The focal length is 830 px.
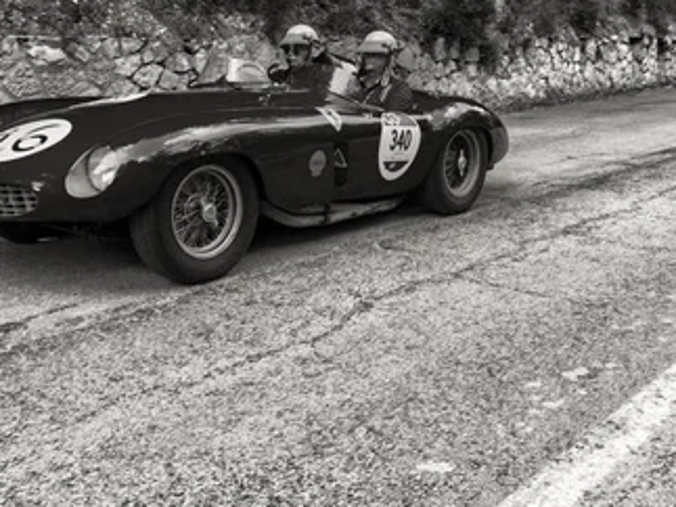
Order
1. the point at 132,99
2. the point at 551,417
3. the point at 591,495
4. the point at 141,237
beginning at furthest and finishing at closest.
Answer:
the point at 132,99 → the point at 141,237 → the point at 551,417 → the point at 591,495

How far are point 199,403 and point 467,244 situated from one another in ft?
8.35

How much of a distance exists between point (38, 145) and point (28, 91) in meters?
4.37

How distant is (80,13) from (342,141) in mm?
5064

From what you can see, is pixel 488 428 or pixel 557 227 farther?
pixel 557 227

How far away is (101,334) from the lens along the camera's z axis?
3531 millimetres

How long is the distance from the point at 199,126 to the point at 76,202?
673mm

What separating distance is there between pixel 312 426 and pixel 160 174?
5.42ft

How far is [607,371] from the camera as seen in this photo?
314cm

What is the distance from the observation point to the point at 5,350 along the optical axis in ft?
11.0

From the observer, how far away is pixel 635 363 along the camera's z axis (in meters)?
3.22

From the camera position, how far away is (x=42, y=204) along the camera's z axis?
3.81 m

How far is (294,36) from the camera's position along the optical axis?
569cm

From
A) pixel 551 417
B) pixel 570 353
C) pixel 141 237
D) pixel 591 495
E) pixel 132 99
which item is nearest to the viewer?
pixel 591 495

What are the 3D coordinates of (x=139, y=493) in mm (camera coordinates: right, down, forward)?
(-549, 667, 2336)

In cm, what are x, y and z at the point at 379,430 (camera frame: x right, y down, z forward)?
(14, 58, 269)

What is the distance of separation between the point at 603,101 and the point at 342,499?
14.0m

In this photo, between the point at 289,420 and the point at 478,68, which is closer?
the point at 289,420

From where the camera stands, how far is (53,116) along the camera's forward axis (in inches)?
174

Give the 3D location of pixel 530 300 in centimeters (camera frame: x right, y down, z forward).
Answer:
(94, 23, 399)

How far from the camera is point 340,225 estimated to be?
550 centimetres

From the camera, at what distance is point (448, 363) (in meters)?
3.24
